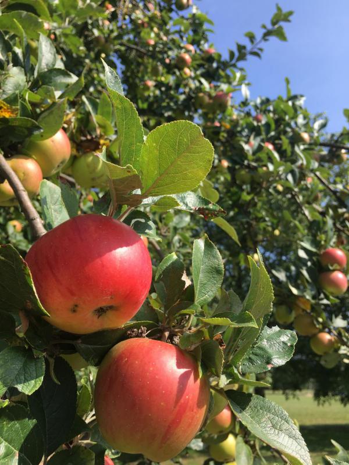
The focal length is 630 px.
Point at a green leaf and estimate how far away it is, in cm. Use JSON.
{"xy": [255, 308], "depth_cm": 38.8}
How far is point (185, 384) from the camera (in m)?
0.368
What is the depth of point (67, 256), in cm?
34.5
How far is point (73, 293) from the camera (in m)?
0.345
